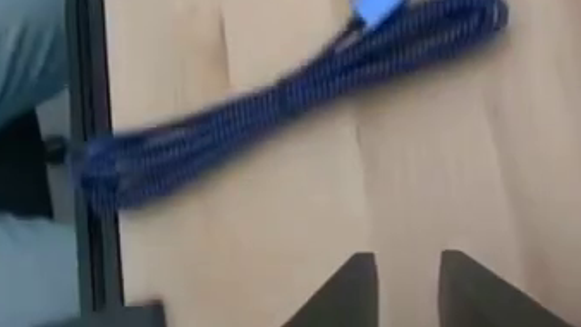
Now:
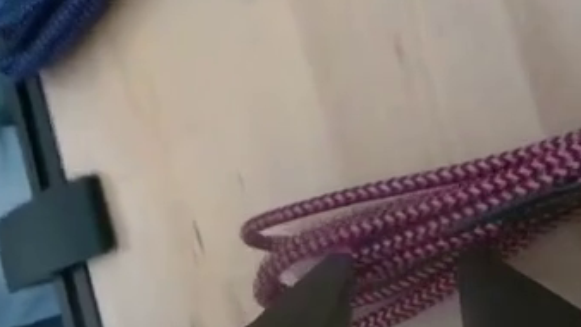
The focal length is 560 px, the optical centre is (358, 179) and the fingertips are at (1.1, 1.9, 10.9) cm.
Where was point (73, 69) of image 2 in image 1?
[154, 211]
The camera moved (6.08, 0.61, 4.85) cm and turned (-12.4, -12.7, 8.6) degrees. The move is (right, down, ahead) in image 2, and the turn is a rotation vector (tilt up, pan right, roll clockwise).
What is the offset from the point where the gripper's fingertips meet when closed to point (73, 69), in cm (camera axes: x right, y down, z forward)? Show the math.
Match in image 1: (154, 211)
Lens distortion: small
With the camera's turn undone = (154, 211) rotated by (12.4, 12.7, -8.6) degrees = (283, 110)
Shift in x = 283 − 73 = 210 px
Pixels from centre = 283 − 358 = -75 px
Depth = (focal length × move right − pixels from centre × move ahead) / shift = (560 × 6.08 − (-75) × 4.85) / 210 = (3404.8 − (-363.75)) / 210 = 3768.55 / 210 = 17.9 cm
Right of the camera = (x − centre x) × depth / focal length = (73 − 358) × 17.9 / 560 = -9.1 cm
Down from the camera = (y − centre y) × depth / focal length = (69 − 179) × 17.9 / 560 = -3.5 cm
From the fingertips = (right, down, depth) − fingertips = (-9.1, -3.5, 17.9) − (1.1, 1.9, 10.9) = (-10.2, -5.4, 7.0) cm
Between the fingers? no
